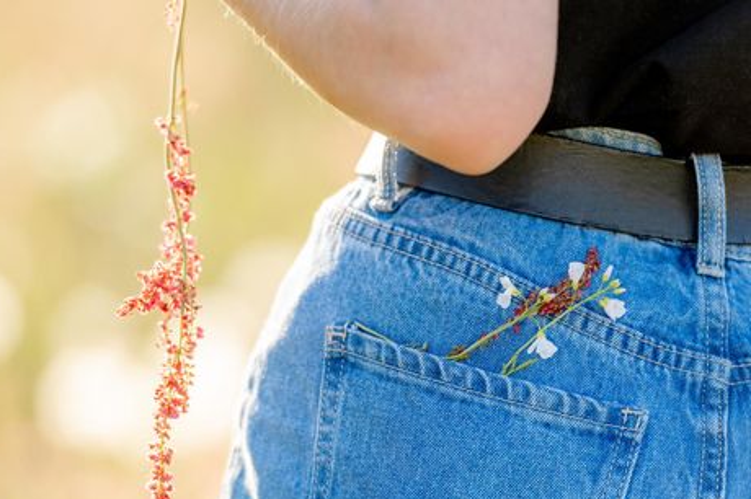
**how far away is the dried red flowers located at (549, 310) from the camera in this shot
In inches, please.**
39.0

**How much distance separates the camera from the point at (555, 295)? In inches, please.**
39.0

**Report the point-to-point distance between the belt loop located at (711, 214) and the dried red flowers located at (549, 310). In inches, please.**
3.4

